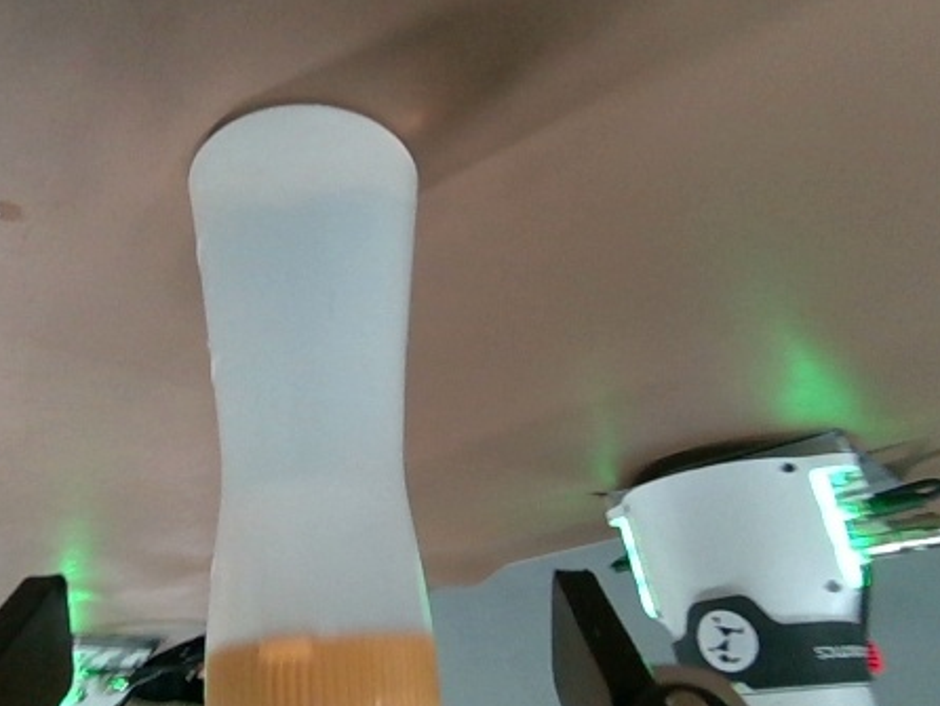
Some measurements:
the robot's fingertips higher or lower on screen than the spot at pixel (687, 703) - higher
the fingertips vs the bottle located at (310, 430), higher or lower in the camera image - lower
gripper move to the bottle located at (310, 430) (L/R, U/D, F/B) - left: 0.002m, up: 0.021m, forward: 0.034m
